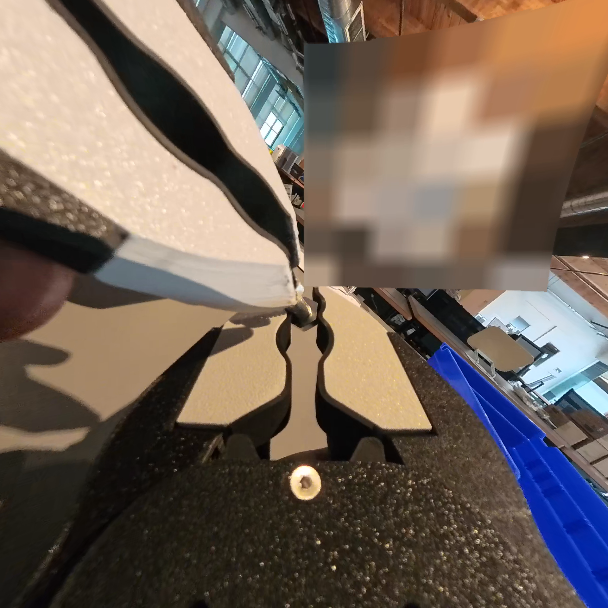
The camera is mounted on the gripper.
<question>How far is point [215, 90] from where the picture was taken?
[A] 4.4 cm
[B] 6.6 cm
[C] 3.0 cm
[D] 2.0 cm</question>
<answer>[B] 6.6 cm</answer>
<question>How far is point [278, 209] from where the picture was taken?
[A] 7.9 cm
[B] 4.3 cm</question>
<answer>[A] 7.9 cm</answer>
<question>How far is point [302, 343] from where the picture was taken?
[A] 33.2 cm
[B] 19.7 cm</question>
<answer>[A] 33.2 cm</answer>
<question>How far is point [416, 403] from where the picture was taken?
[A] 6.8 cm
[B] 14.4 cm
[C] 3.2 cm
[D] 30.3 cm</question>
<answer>[A] 6.8 cm</answer>
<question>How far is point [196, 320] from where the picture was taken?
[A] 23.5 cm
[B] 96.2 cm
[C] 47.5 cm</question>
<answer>[A] 23.5 cm</answer>
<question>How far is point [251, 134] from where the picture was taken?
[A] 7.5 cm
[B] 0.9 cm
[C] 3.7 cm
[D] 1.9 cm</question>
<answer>[A] 7.5 cm</answer>
